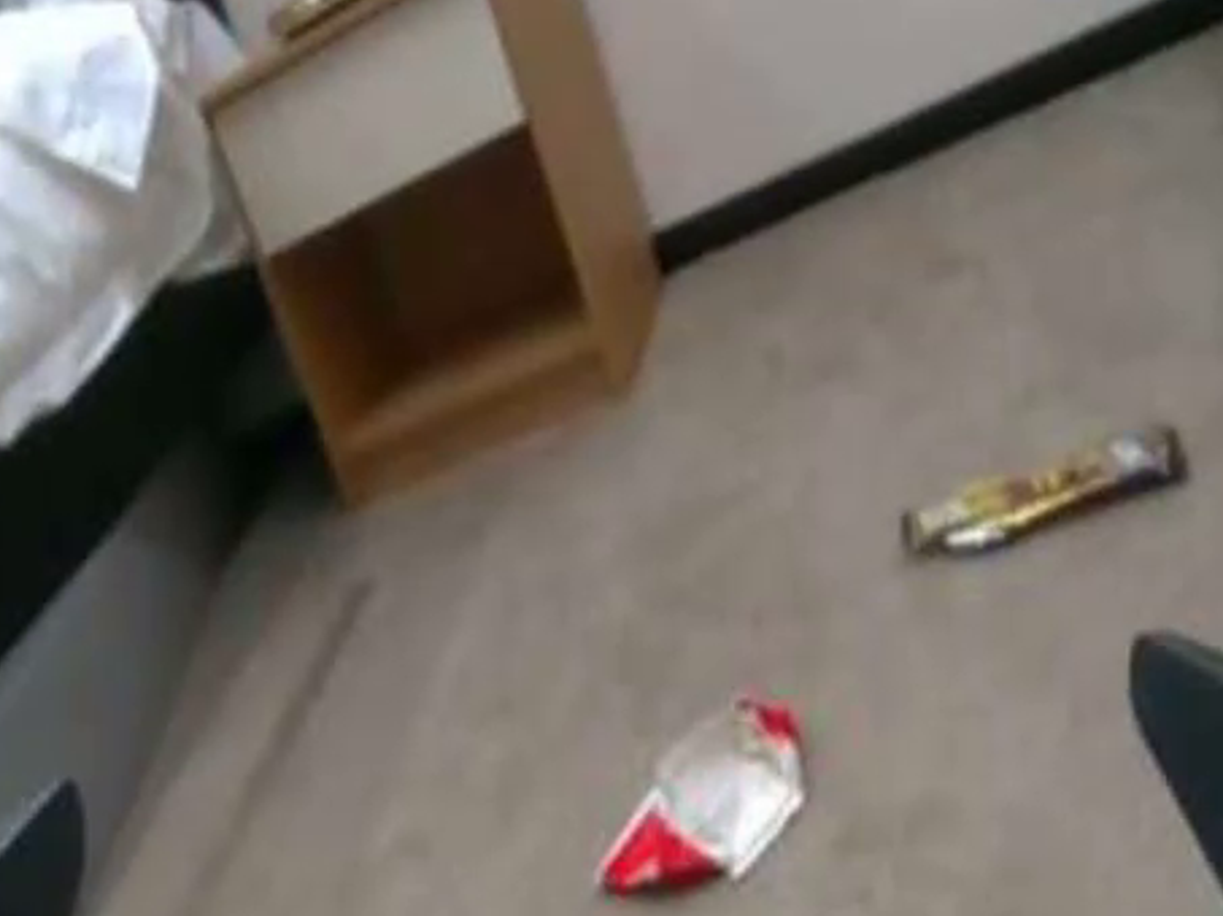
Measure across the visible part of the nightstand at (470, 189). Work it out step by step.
Actual span ≈ 47.7 cm
Edges: (259, 260), (623, 139)
Span in the image = √((623 - 259)² + (260 - 139)²) = 384 px
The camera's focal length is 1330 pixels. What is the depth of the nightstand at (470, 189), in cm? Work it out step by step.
Distance = focal length × actual span / span in the image = 1330 × 47.7 / 384 = 165.2 cm
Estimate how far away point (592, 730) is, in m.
1.07
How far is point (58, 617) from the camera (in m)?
1.32
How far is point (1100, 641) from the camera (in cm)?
86.3
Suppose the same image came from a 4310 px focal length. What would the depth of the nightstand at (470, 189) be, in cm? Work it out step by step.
Distance = focal length × actual span / span in the image = 4310 × 47.7 / 384 = 535.4 cm
